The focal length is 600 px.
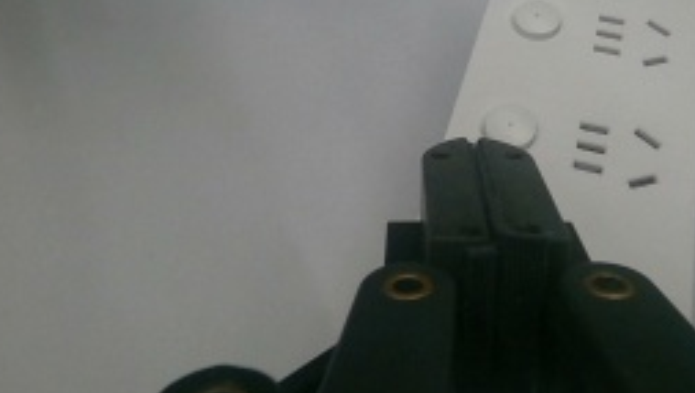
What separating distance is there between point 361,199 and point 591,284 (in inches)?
5.04

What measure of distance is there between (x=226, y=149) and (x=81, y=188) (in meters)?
0.048

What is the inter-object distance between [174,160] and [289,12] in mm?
75

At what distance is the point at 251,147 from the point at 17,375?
0.300ft

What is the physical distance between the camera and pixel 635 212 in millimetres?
145

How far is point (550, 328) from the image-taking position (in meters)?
0.068

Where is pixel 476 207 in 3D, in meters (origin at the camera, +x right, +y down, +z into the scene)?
(0.017, 0.001, 0.078)

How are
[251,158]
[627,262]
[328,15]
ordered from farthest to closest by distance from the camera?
1. [328,15]
2. [251,158]
3. [627,262]

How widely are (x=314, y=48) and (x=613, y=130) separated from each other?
11.5cm

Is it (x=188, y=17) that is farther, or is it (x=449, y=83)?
(x=188, y=17)

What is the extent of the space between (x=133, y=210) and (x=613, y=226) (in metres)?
0.144

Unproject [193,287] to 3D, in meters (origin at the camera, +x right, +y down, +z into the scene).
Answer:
(-0.044, 0.026, 0.183)

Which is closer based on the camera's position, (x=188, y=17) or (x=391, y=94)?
(x=391, y=94)

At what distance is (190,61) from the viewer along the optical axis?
0.226m

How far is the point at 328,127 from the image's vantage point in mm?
206

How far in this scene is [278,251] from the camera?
0.609ft

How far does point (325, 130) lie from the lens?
205mm

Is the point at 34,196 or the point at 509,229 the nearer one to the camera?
the point at 509,229

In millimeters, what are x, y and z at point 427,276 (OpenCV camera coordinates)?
(9, 9, 70)

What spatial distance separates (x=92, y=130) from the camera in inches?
8.45

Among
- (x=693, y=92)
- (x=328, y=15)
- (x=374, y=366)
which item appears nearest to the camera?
(x=374, y=366)

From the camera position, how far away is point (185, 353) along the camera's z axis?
174mm

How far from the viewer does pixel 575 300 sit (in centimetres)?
6.3
